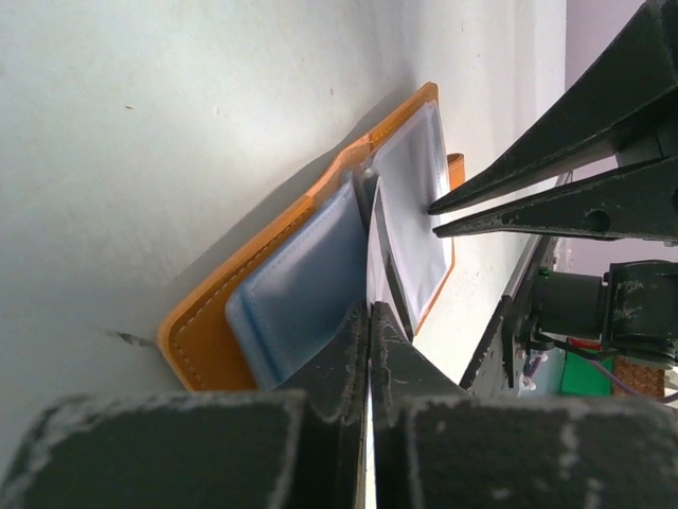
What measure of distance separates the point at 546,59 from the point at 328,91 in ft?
1.294

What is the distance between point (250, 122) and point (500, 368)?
32.9cm

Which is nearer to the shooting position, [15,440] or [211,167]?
[15,440]

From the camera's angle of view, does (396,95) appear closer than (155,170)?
No

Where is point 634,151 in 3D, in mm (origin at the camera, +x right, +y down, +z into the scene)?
(93, -33, 135)

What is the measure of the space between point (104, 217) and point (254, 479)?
0.255ft

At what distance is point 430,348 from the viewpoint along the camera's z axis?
24.7cm

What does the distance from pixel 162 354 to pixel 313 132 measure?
0.258 feet

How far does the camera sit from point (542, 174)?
15.2 cm

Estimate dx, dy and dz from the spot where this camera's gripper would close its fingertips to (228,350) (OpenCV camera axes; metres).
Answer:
(-0.038, 0.006, -0.033)

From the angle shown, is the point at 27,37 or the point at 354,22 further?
the point at 354,22

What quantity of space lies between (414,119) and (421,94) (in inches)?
0.55

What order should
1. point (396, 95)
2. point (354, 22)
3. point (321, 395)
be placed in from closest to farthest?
point (321, 395) → point (354, 22) → point (396, 95)

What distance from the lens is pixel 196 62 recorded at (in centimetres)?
10.7

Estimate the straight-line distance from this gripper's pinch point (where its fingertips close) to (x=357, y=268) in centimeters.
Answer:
1.5

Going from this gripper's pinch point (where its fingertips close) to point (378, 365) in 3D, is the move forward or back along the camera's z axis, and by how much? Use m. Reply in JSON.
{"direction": "back", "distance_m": 0.058}

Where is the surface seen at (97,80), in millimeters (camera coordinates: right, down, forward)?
(-45, -33, 89)

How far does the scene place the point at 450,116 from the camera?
0.239m

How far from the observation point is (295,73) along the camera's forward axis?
0.135 meters

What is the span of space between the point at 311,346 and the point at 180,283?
0.142 feet

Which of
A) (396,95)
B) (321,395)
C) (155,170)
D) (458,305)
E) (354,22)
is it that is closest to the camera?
(321,395)

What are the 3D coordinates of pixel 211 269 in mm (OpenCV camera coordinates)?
(-31, 4, 116)

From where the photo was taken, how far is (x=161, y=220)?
10.3cm

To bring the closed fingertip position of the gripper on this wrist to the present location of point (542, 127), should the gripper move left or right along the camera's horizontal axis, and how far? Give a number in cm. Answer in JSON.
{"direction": "right", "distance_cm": 5.6}

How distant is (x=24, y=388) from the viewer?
0.276ft

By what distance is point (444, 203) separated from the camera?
7.45 inches

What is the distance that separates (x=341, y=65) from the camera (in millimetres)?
153
